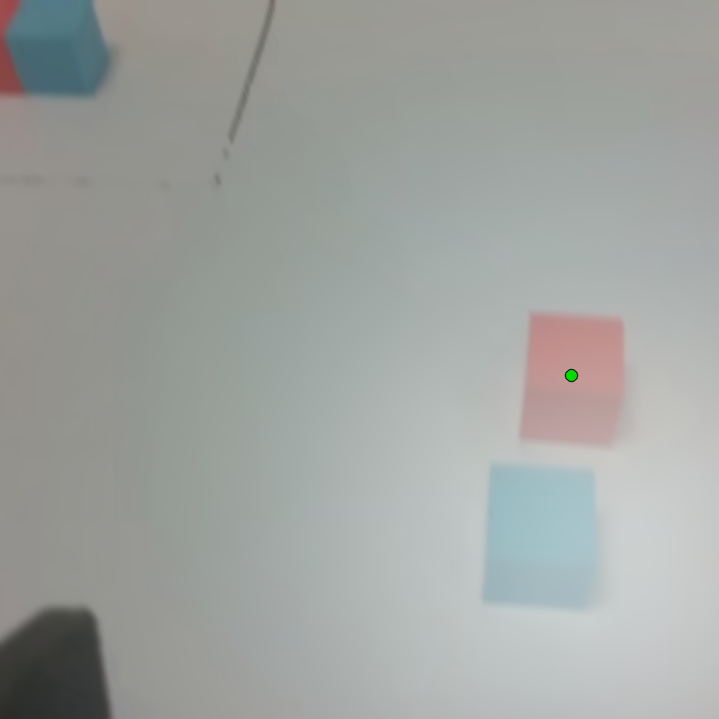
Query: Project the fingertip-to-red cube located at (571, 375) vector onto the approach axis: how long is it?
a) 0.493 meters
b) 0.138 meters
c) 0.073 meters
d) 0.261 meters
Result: d) 0.261 meters
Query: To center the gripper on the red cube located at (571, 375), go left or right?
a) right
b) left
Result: a) right
